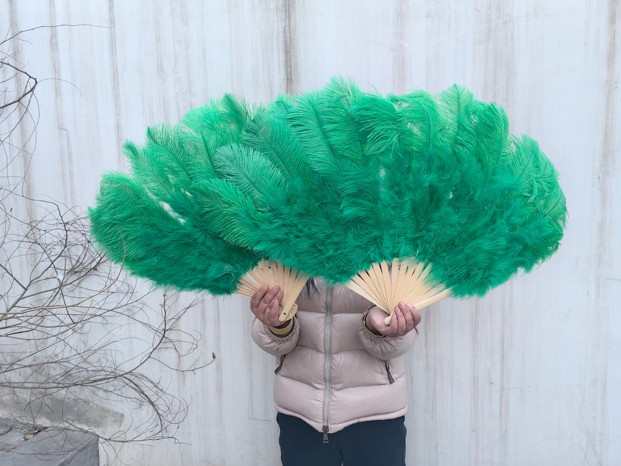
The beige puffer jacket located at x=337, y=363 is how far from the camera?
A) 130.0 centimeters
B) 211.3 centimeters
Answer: B
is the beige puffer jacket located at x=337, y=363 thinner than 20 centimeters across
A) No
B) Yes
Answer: A
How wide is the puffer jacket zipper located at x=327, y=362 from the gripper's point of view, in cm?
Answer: 2.3 centimeters
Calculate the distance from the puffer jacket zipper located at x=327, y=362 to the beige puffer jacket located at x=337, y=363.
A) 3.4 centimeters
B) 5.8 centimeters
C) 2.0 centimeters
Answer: A
